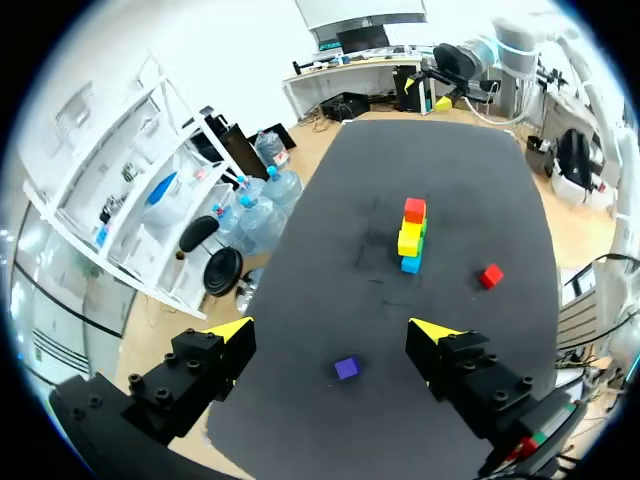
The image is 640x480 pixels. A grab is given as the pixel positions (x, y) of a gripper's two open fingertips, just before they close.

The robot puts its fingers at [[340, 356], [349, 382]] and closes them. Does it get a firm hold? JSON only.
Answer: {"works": true}

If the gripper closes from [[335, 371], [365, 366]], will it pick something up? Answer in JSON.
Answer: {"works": true}

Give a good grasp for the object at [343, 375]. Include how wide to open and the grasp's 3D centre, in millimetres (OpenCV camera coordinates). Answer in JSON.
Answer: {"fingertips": [[335, 372], [364, 363]], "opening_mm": 54, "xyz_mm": [35, 211, 314]}

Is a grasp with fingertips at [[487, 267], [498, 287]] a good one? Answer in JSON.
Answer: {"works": true}

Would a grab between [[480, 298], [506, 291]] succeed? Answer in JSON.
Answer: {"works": false, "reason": "slips"}

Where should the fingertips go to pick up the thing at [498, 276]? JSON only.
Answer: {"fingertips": [[485, 300], [489, 259]]}

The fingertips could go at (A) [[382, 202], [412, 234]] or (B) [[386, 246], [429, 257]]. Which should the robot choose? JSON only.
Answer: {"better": "B", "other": "slips"}

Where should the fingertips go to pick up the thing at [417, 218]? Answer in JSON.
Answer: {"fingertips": [[395, 218], [431, 229]]}

